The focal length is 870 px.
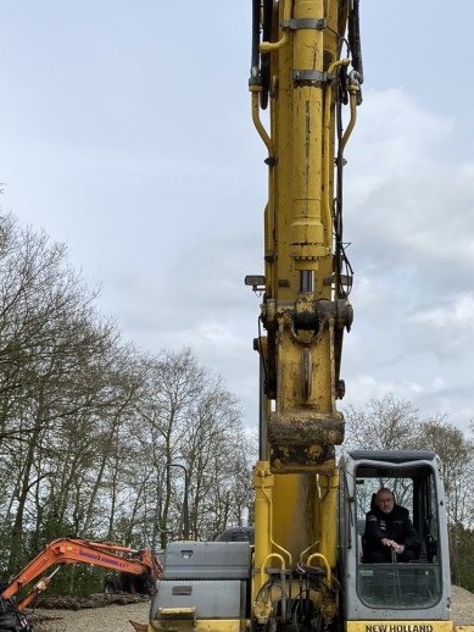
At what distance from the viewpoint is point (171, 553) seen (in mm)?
7565

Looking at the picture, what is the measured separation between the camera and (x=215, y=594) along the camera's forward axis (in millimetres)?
6993

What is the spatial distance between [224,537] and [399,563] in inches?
254

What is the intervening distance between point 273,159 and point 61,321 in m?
14.9

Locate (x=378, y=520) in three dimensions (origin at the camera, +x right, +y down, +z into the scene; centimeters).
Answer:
(119, 172, 714)

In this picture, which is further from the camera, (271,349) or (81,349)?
(81,349)

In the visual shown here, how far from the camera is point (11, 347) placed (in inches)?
809

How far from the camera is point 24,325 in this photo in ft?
69.1

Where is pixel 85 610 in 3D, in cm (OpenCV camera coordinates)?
(-441, 856, 2480)

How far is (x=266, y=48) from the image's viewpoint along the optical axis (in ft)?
24.2

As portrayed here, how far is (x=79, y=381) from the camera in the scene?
21.1m

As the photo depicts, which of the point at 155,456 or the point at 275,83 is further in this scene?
the point at 155,456

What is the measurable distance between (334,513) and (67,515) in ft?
84.1

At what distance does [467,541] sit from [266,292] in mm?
34107

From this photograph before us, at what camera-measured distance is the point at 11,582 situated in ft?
54.5

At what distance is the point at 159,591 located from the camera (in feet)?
23.1

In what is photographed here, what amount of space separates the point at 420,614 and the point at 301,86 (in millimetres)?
4304

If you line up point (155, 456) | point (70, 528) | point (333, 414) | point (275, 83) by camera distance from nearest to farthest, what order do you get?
point (333, 414), point (275, 83), point (70, 528), point (155, 456)

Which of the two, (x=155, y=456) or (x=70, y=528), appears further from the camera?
(x=155, y=456)

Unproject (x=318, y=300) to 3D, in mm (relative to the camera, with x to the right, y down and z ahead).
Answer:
(620, -110, 6583)

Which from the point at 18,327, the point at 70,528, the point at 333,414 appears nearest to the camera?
the point at 333,414

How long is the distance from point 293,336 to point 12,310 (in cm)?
1627

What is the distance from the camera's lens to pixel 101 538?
32.0 m
